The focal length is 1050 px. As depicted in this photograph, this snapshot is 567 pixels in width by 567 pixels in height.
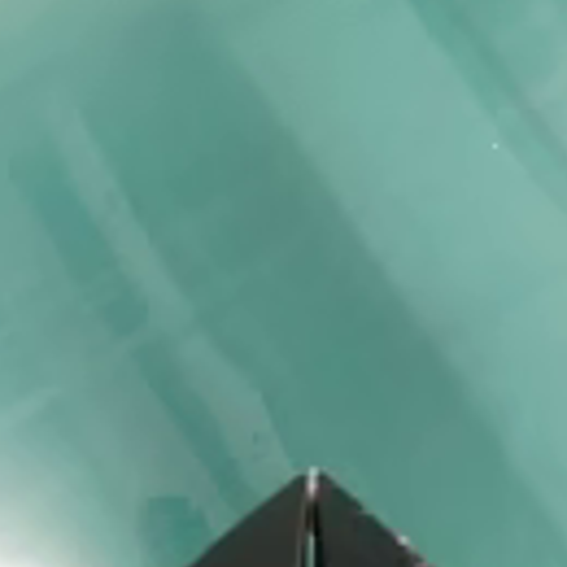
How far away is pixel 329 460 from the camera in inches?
17.41

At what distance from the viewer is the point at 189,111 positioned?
48.2cm

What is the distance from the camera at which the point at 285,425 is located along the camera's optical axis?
44.5 centimetres

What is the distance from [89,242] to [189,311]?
0.05 m

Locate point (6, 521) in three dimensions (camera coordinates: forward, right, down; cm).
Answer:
(43.3, -11.4, 9.8)

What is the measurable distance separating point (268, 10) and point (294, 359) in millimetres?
168

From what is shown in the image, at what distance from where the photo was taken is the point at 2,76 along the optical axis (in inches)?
19.19

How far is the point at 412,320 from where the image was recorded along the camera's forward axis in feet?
1.50

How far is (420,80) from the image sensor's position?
485mm

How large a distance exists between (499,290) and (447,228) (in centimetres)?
3.6

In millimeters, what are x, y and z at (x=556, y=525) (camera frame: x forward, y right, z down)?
(440, 117, 104)

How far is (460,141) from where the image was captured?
0.48 metres

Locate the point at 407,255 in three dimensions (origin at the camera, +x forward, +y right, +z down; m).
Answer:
(0.464, 0.055, -0.013)

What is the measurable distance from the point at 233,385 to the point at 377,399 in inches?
2.44

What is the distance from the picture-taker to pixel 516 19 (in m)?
0.49

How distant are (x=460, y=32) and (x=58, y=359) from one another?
23.6 cm

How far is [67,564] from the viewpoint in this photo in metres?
0.43

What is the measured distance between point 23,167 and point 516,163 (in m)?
0.22
